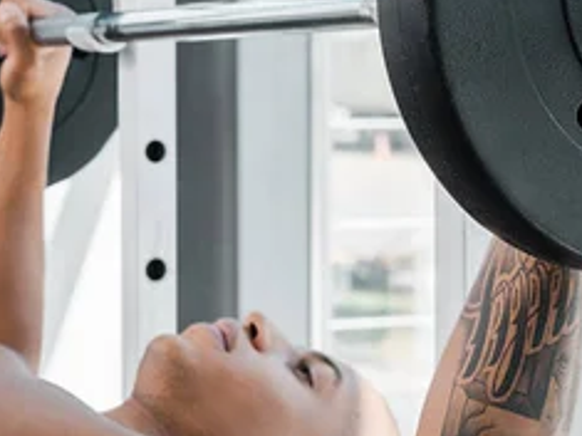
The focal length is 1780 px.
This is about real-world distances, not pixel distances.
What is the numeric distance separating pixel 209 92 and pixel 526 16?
182 cm

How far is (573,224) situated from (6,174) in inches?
48.3

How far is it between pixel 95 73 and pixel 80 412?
85 centimetres

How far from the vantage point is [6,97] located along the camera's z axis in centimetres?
214

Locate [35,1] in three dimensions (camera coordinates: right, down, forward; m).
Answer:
(-0.31, -0.26, 2.15)

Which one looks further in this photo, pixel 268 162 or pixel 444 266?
pixel 268 162

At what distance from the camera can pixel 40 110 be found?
84.0 inches

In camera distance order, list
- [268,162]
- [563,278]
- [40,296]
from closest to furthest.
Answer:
1. [563,278]
2. [40,296]
3. [268,162]

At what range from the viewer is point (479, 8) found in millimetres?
948

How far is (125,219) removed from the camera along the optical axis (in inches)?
81.0

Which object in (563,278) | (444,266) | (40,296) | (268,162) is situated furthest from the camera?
(268,162)

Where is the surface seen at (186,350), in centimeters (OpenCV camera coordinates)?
(-10, 13, 180)

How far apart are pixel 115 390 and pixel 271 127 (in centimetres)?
56

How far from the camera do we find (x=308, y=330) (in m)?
2.84

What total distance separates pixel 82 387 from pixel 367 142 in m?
0.62

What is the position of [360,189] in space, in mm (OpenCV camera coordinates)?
(113, -46, 2906)

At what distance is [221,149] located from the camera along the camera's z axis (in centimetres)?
276

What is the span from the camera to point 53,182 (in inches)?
90.3

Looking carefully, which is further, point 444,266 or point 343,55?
point 343,55

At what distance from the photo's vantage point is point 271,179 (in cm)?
277

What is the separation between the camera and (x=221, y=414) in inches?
69.5

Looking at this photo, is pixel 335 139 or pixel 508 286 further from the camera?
pixel 335 139

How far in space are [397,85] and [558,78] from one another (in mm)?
90
